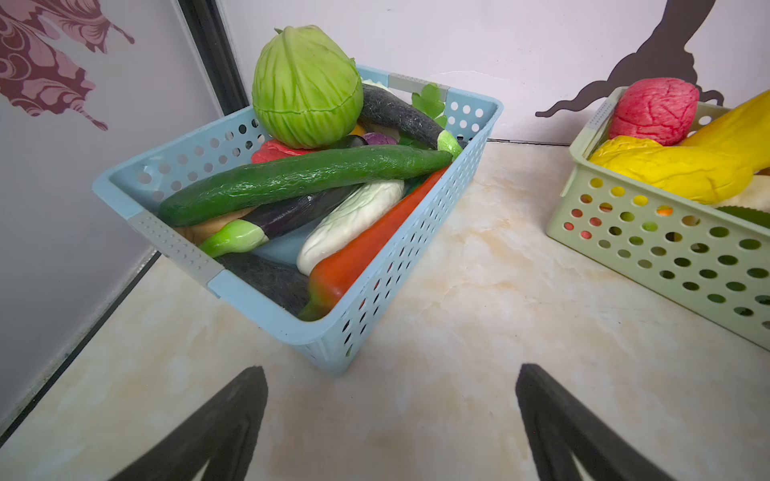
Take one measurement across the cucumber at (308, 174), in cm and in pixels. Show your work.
Physical size ~ 20.3 cm
Edge pixels: (158, 208), (422, 150)
Size in the image = sqrt((422 - 158)**2 + (208 - 150)**2) = 270 px
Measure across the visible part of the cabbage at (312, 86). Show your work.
Physical size ~ 9.3 cm
Edge pixels: (253, 86), (361, 86)
Size in the image = 361 - 253 = 108 px
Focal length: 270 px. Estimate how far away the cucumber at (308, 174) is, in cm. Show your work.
Distance = focal length * physical size / size in the image = 270 * 20.3 / 270 = 20.3 cm
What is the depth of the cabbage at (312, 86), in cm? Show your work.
Distance = focal length * physical size / size in the image = 270 * 9.3 / 108 = 23.2 cm
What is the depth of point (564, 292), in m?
0.226
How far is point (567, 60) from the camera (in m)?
0.364
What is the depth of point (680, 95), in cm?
25.4
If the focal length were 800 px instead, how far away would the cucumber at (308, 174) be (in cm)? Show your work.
Distance = focal length * physical size / size in the image = 800 * 20.3 / 270 = 60.1 cm
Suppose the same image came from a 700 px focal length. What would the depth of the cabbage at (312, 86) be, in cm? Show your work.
Distance = focal length * physical size / size in the image = 700 * 9.3 / 108 = 60.3 cm
